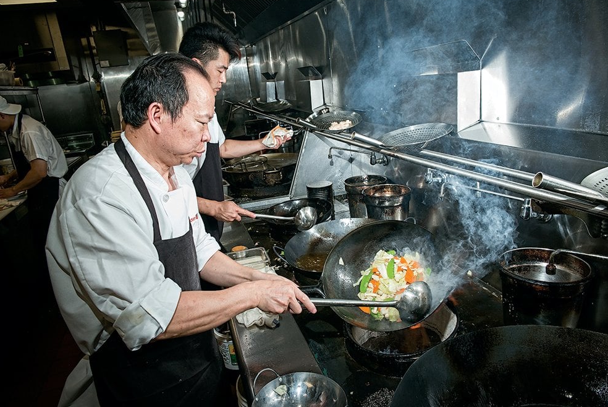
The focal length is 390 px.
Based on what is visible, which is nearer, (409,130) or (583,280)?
(583,280)

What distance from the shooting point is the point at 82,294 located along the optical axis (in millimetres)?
1591

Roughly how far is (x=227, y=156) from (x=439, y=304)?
287cm

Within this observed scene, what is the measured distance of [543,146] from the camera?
202cm

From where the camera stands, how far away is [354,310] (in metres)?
1.93

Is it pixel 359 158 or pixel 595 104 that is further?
pixel 359 158

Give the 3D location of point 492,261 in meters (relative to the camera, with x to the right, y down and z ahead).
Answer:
(1.20, 0.37, 2.46)

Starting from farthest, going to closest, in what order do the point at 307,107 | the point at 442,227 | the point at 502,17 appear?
1. the point at 307,107
2. the point at 442,227
3. the point at 502,17

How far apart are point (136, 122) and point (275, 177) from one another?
2.77 meters

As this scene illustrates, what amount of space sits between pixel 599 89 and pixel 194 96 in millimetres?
1865

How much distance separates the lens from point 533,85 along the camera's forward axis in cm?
218

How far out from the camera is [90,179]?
1455 mm

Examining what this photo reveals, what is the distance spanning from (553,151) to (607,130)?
23 centimetres

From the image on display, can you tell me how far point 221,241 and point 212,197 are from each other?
0.40 metres

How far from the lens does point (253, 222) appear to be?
3883 millimetres

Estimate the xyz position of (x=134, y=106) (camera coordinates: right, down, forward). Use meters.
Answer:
(-0.65, -0.37, 1.48)

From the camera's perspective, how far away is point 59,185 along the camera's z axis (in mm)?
5914

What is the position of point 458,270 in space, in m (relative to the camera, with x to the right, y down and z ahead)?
(0.89, 0.39, 2.21)

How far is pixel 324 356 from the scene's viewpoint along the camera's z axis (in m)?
1.90

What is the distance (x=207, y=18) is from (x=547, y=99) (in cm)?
854

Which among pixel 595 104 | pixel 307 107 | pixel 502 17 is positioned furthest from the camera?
pixel 307 107

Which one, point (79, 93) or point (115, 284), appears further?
point (79, 93)

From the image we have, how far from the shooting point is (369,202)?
2715mm
